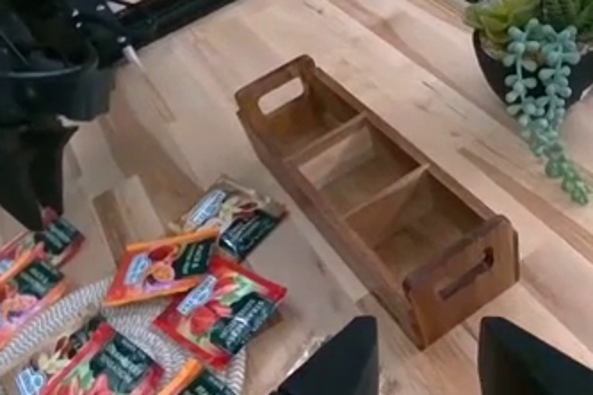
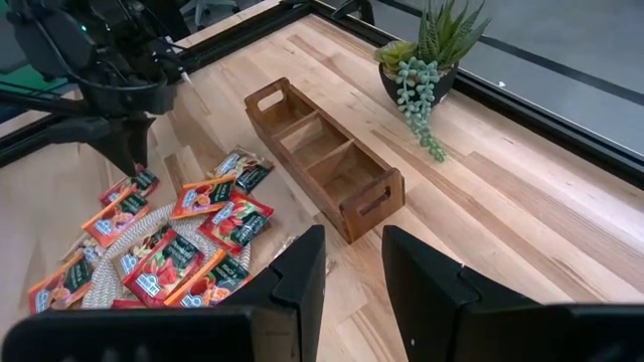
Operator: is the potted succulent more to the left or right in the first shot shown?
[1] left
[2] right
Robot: 2
